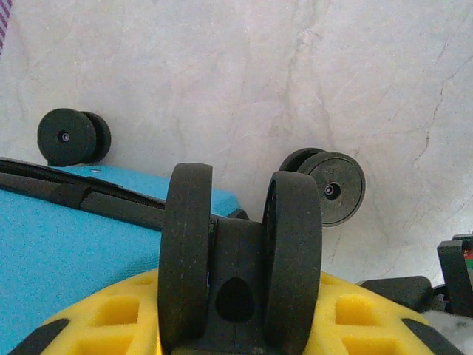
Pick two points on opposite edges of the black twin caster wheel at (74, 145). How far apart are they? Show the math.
Actual size ≈ 5.2 cm
Opposite edges: (74, 110), (74, 164)
Size in the image = 164 - 110 = 54 px
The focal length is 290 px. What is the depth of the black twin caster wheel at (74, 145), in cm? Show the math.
Depth = focal length × actual size / size in the image = 290 × 5.2 / 54 = 27.9 cm
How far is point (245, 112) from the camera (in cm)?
27.5
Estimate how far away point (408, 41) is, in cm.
23.1
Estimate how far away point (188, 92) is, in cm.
28.9
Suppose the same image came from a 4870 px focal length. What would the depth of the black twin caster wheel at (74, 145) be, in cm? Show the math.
Depth = focal length × actual size / size in the image = 4870 × 5.2 / 54 = 469.0 cm
